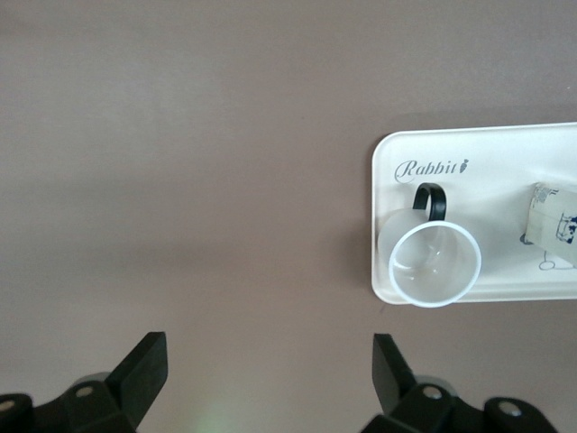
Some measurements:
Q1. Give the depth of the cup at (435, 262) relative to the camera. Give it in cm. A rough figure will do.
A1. 45 cm.

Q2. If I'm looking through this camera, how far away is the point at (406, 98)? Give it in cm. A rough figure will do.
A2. 41 cm.

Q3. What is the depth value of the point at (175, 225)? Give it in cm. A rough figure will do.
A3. 46 cm.

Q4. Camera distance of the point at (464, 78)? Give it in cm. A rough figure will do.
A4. 40 cm.

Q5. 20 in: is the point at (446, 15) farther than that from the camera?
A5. No.

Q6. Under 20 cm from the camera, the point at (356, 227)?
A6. No.

